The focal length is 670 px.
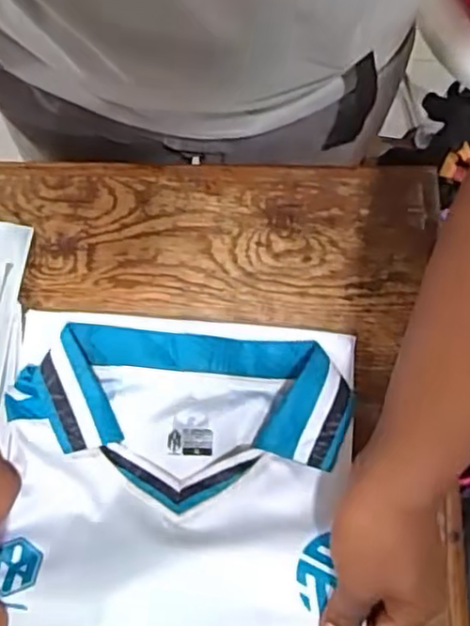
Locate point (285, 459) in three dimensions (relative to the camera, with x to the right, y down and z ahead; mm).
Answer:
(38, 111, 512)

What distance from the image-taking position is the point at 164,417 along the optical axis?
1.716ft

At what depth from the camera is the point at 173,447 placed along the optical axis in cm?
51.6

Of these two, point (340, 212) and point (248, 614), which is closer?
point (248, 614)

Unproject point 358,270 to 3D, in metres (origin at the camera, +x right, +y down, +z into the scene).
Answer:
(0.106, -0.037, 0.588)

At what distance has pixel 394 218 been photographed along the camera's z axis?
0.608 m

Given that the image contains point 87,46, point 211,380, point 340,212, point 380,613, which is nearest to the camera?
point 87,46

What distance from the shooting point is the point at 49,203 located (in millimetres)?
575

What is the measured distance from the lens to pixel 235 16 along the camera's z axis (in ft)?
1.025

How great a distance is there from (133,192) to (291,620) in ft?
1.187

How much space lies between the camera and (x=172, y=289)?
575 mm

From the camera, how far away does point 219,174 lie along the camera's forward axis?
0.594 m

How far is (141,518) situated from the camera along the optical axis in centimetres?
49.8

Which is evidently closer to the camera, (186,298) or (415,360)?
(415,360)

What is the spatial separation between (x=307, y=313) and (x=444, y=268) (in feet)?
0.748

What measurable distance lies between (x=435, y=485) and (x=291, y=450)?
13.7 centimetres

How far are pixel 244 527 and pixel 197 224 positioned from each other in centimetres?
25.4

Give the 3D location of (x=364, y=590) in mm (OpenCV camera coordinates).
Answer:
(78, 170, 415)

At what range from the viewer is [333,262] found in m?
0.585

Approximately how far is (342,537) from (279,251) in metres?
0.249

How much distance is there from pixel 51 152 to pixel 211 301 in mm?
218

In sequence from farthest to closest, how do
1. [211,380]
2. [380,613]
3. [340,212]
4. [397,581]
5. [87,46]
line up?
[340,212] → [211,380] → [380,613] → [397,581] → [87,46]

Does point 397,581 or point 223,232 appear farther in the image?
point 223,232
